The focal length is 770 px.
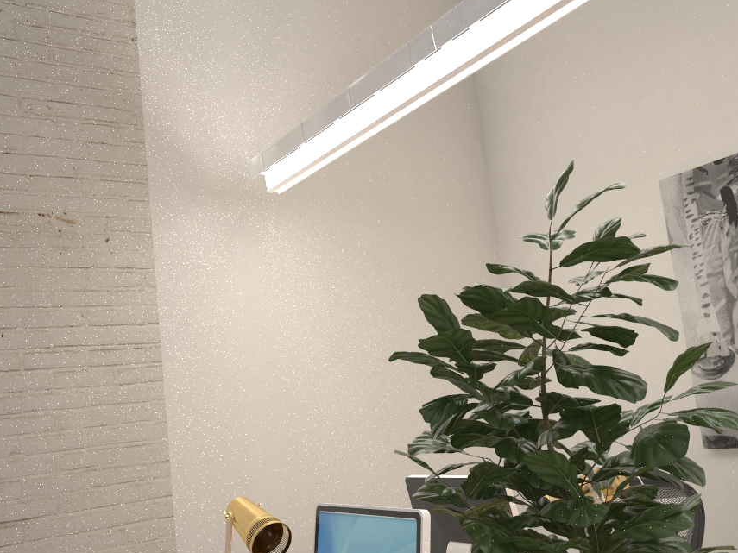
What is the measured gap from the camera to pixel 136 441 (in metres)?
2.96

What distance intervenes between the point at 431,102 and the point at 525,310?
3.33 metres

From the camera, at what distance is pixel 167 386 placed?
121 inches

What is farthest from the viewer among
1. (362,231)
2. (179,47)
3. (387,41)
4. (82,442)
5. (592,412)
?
(387,41)

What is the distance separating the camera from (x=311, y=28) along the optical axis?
3.87m

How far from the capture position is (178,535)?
2.97m

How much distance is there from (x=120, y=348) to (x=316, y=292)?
949 mm

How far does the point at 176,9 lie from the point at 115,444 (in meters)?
1.92

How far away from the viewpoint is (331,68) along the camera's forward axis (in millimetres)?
3889

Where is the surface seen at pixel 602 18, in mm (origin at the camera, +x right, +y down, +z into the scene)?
(1128, -1242, 3743)

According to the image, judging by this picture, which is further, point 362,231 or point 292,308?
point 362,231

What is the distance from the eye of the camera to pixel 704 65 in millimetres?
3304

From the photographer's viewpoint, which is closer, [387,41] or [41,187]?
[41,187]

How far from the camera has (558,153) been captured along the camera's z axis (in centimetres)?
395

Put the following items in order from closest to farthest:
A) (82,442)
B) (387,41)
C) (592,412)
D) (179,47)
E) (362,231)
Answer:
(592,412)
(82,442)
(179,47)
(362,231)
(387,41)

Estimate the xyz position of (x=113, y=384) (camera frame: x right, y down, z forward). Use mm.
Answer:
(-991, 419, 2955)

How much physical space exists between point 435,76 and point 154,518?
195 centimetres

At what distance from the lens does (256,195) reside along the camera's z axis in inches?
138

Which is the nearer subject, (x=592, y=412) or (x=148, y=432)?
(x=592, y=412)

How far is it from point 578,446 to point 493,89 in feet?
11.1

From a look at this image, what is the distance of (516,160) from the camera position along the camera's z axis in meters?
4.20

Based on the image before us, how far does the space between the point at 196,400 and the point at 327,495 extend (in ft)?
2.44

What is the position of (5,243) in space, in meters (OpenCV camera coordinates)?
(-1.35, -0.12, 2.84)
